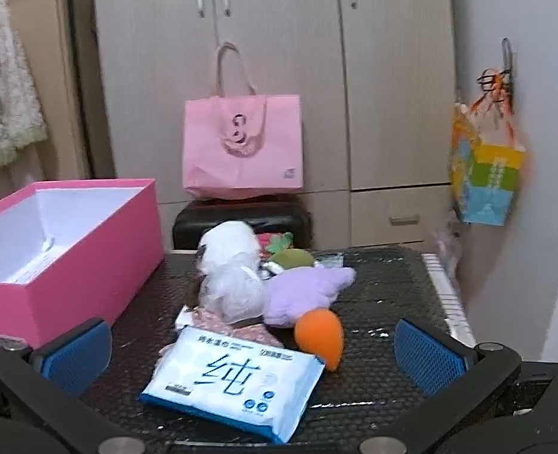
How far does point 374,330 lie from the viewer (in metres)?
0.413

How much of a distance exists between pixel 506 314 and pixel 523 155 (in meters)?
0.400

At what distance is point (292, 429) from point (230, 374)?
65 mm

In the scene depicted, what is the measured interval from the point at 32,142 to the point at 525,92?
1.337 meters

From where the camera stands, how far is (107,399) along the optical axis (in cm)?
33.1

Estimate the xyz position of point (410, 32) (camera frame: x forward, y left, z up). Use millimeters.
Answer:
(1163, -389, 559)

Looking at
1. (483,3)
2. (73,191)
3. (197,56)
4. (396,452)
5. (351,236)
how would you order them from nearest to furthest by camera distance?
(396,452), (73,191), (483,3), (197,56), (351,236)

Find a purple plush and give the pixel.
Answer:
[306, 294]

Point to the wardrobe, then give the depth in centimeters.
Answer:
[270, 6], 112.4 centimeters

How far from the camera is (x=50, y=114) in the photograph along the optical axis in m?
1.305

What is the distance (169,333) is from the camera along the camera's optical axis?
428 mm

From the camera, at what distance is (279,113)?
113.9 cm

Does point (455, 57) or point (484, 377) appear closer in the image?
point (484, 377)

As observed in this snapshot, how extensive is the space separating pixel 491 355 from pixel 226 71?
3.952ft

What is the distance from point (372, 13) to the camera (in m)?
1.140

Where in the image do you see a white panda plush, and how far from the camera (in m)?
(228, 249), 0.469 m

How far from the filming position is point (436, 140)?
128.0cm

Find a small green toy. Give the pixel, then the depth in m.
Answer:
(291, 258), 0.495 m

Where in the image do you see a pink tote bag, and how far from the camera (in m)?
[243, 142], 1.141 m

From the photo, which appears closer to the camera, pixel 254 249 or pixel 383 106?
pixel 254 249

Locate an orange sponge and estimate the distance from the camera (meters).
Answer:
(320, 336), 0.356 meters

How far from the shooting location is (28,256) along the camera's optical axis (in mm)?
565

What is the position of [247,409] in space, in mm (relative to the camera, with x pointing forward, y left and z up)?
(292, 21, -128)
